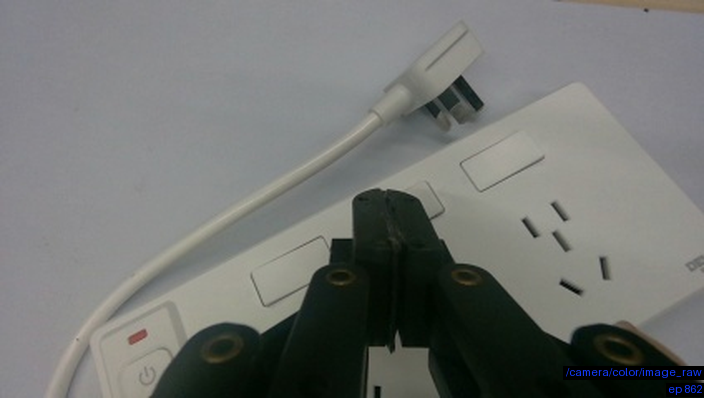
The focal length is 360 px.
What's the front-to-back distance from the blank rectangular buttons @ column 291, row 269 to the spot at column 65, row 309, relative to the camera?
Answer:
0.029 meters
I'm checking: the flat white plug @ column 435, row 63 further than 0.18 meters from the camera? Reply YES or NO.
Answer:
NO
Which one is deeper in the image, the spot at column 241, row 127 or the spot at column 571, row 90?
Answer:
the spot at column 241, row 127
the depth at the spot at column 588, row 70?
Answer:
0.174 meters
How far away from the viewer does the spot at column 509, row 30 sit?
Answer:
0.185 meters
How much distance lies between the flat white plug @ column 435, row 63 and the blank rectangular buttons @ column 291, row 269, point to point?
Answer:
0.095 meters
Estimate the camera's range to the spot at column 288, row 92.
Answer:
0.185 meters
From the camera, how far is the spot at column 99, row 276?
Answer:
0.162 meters
